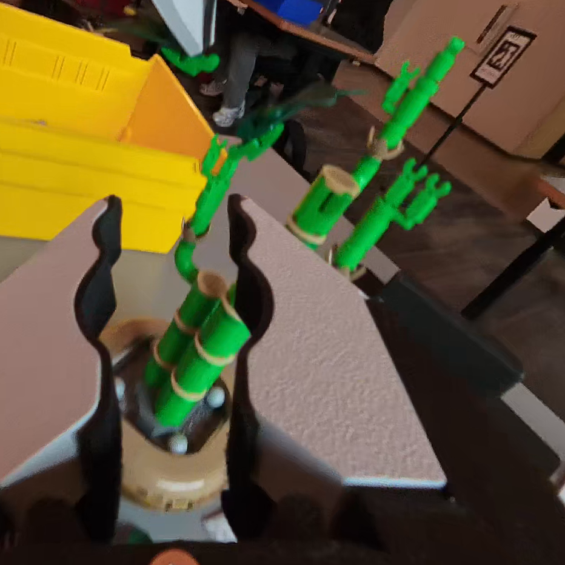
**Does the stalks at x=199, y=340 or the surface at x=159, y=548 sit farther from the camera?**
The stalks at x=199, y=340

**Between the surface at x=370, y=439 and the surface at x=132, y=408, which is nearer the lens?**
The surface at x=370, y=439

**What's farther from the viewpoint: the surface at x=301, y=524 or the surface at x=507, y=238?**
The surface at x=507, y=238

**Range to the surface at x=68, y=308?**
~8.6 centimetres

**Please report the distance between the lens and the surface at x=76, y=283.**
~9.2 centimetres

